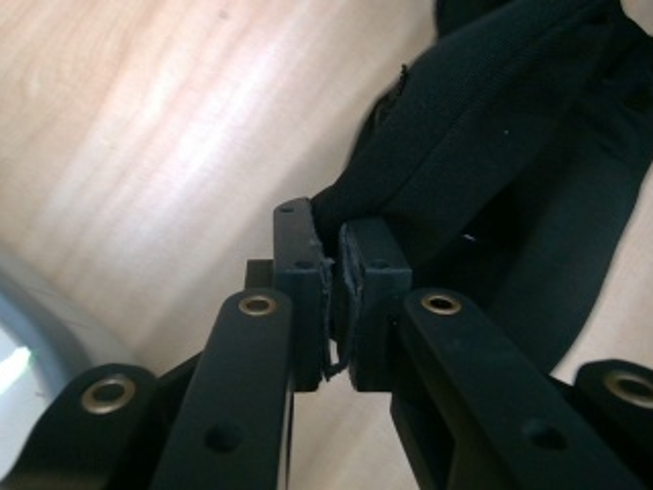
Give the range difference of point (211, 107) relative to point (400, 397). Use millimeters. Reply in plain English.
Approximately 109mm.
Give the range difference of point (229, 143) relative to point (619, 454). Use millimeters. Reply in plain English.
Approximately 130mm.
Tell me the distance from the viewpoint to point (154, 221). Use millimeters. Reply in plain English.
Roughly 175mm from the viewpoint.
Is point (129, 248) out past 200mm from the camera?
Nope.
Give me the depth of point (205, 237). Use millimeters. Reply in plain English.
176mm from the camera.
Calculate the distance from point (400, 397) to point (129, 248). Use millimeters. Reply in plain English.
roughly 132mm
